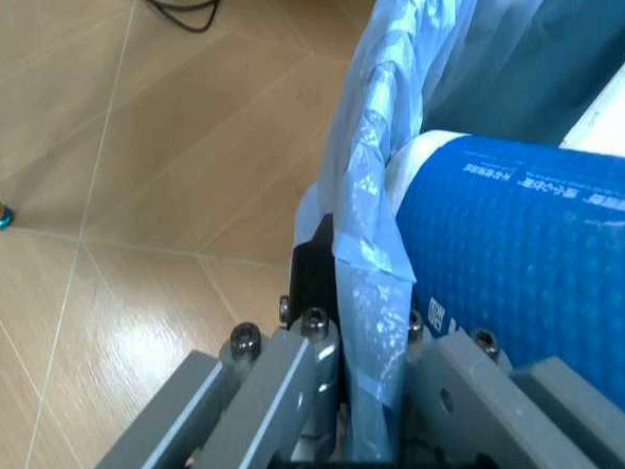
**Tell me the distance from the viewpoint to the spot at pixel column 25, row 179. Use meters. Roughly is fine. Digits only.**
0.63

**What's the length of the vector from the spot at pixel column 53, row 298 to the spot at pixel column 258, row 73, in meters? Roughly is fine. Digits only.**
0.52

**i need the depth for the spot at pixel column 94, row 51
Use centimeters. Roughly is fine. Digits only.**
72

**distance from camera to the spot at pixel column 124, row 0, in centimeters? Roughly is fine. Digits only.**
76

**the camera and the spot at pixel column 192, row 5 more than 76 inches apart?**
no

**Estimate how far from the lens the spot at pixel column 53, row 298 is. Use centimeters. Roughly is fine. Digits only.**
59

